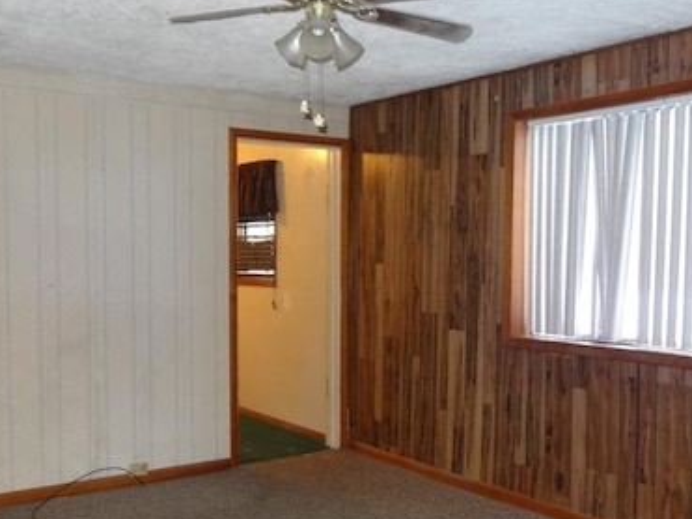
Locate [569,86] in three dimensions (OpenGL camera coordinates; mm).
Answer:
(1129, 864, -4061)

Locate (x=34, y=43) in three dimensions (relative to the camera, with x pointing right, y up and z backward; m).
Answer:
(-1.47, 1.01, -3.94)

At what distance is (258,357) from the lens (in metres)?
6.77

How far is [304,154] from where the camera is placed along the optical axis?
6032mm

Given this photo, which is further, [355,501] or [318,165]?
[318,165]

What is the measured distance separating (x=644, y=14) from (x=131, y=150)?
293 centimetres

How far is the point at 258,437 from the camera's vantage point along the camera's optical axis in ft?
19.8

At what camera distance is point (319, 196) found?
5886 mm

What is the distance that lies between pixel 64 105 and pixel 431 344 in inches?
100.0

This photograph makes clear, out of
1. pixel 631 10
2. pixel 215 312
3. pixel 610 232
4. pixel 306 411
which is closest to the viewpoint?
pixel 631 10

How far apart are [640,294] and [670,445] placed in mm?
729

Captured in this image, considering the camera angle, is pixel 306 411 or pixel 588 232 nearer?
pixel 588 232

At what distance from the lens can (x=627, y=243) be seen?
12.7ft

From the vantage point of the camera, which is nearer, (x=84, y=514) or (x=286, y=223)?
(x=84, y=514)

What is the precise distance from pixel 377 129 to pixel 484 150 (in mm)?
1038

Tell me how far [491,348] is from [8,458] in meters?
2.76

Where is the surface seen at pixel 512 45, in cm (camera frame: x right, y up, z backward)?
(79, 101, -387)

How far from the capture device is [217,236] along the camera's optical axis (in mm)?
5125

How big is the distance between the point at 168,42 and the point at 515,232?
6.63ft

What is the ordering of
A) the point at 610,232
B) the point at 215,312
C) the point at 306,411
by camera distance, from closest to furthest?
the point at 610,232 < the point at 215,312 < the point at 306,411

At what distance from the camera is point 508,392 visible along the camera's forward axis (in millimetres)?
4375

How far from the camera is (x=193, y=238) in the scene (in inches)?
199

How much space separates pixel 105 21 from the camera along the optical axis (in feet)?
11.6
